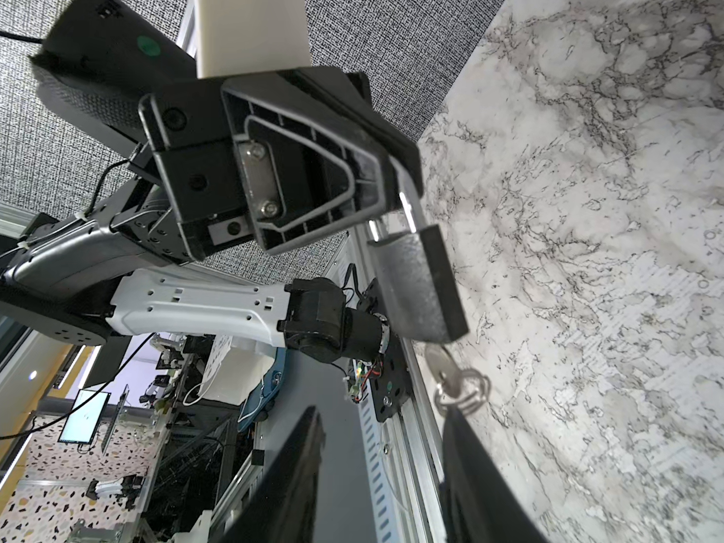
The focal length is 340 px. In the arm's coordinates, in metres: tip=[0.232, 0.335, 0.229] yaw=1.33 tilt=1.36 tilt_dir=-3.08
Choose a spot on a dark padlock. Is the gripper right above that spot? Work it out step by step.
Dark padlock: at (426, 316)
Where the gripper would land: (699, 488)
Offset right in the image ≈ 0.027 m (as if seen from straight overhead; perspective puts the point's pixel left of the landing spot)
Offset up in the image ≈ 0.018 m
Image right, in the arm's axes = (cos(yaw), sin(yaw)) = (cos(1.33), sin(1.33)) = (0.238, 0.971)
Image up, in the arm's axes = (-sin(yaw), cos(yaw)) = (-0.971, 0.238)
Move = offset right × image right + offset up × image up = 0.027 × (0.238, 0.971) + 0.018 × (-0.971, 0.238) = (-0.011, 0.031) m
Goal = tip + move = (0.232, 0.335) + (-0.011, 0.031) = (0.221, 0.366) m
Distance to move = √((-0.011)² + 0.031²) = 0.033 m
Lined up (within 0.02 m)? 0.033 ≥ 0.02, so no
